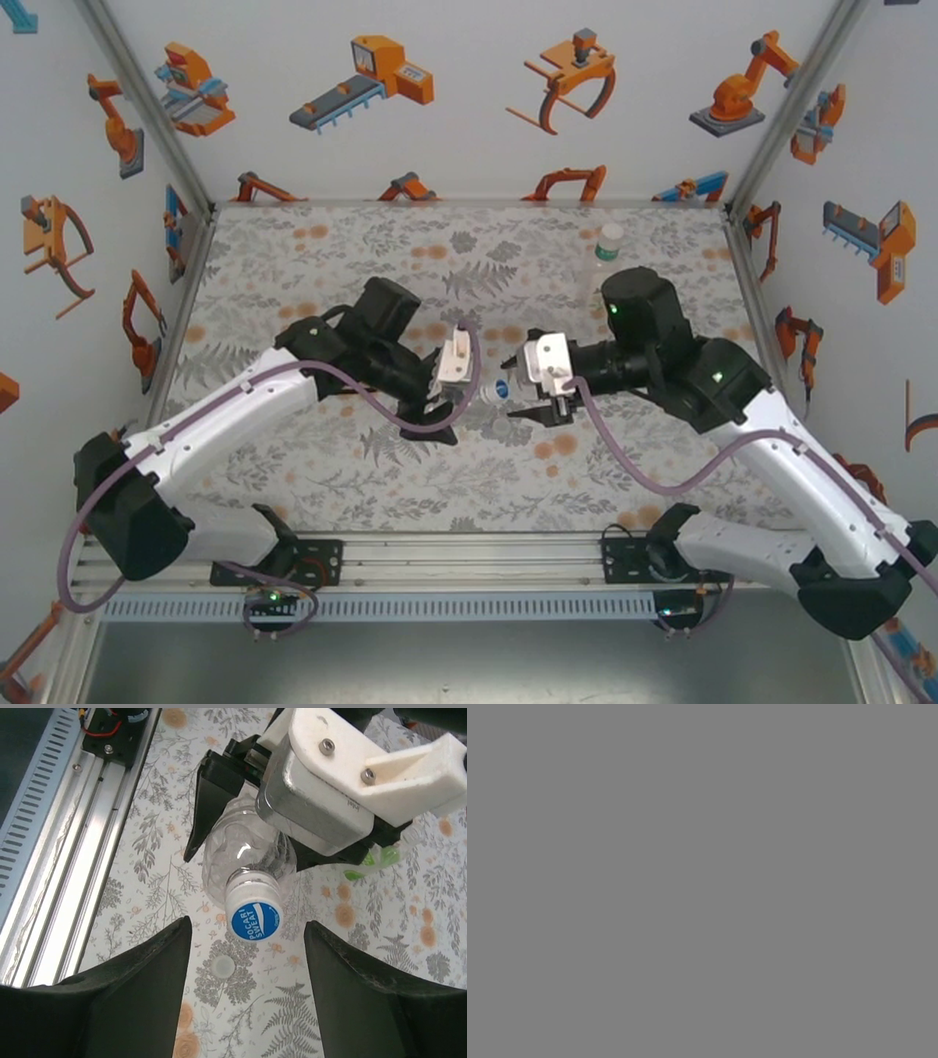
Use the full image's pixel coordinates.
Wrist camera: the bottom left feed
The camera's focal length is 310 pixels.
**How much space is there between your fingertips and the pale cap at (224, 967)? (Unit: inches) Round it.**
12 in

